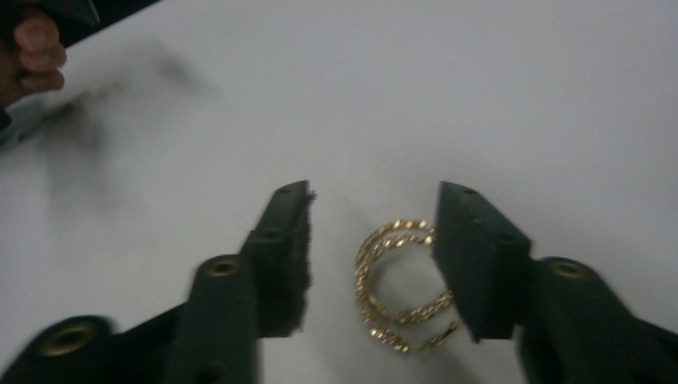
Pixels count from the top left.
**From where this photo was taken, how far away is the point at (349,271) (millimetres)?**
around 149 millimetres

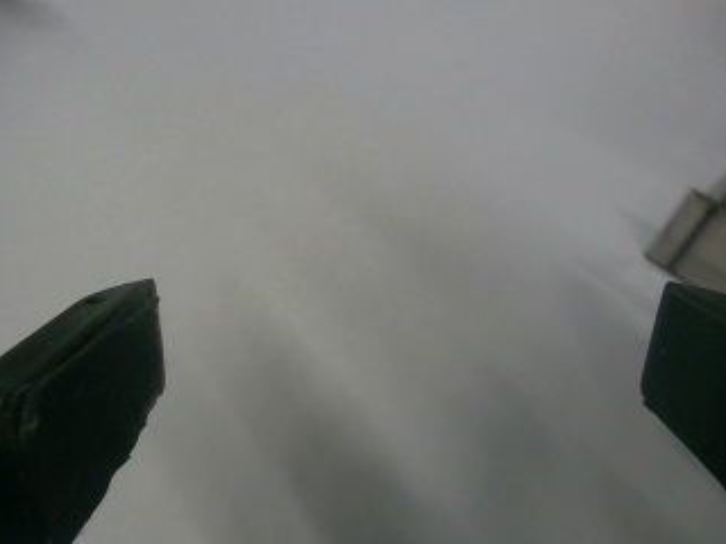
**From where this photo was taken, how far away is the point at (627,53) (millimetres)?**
around 187 millimetres

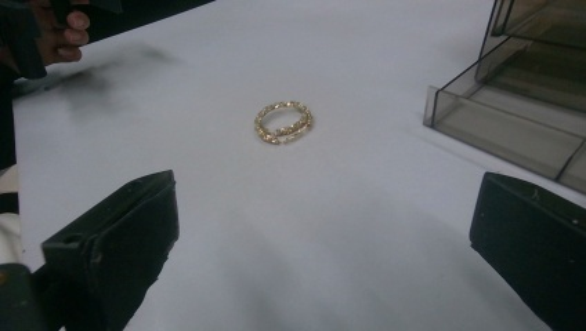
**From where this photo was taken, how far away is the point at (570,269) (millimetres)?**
around 63 millimetres

